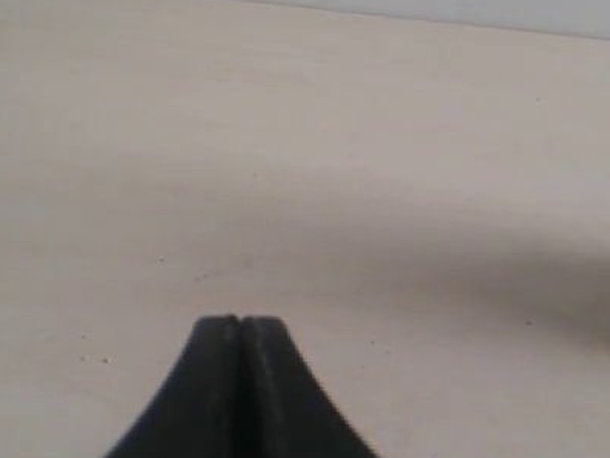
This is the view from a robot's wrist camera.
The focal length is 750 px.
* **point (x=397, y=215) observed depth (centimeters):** 44.1
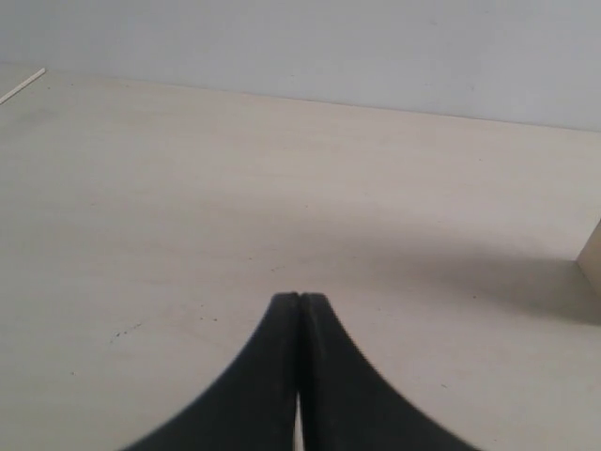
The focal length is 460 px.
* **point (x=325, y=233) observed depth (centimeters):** 42.1
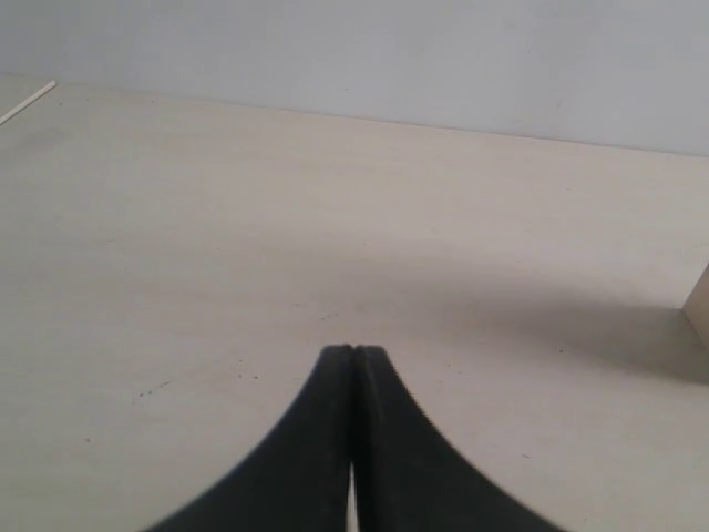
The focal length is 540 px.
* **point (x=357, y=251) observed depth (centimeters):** 44.4
